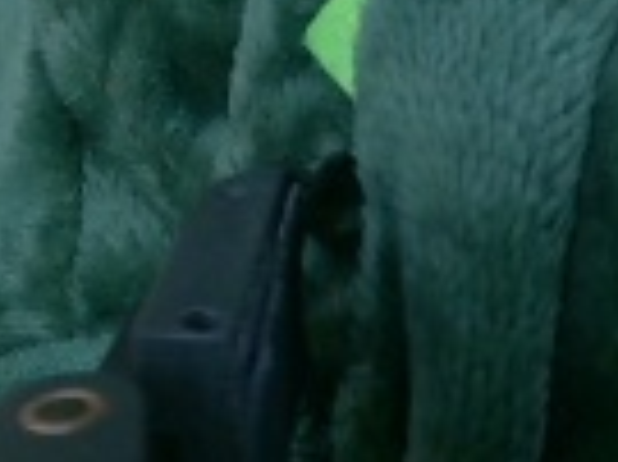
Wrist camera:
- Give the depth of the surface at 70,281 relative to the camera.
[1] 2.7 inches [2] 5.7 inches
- 2
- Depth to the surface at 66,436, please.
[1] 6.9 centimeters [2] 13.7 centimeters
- 1
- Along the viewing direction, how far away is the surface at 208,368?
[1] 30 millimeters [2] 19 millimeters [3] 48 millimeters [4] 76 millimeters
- 4
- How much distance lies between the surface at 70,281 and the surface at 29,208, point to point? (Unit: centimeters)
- 1.2 centimeters
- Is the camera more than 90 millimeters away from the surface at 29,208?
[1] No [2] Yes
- 2
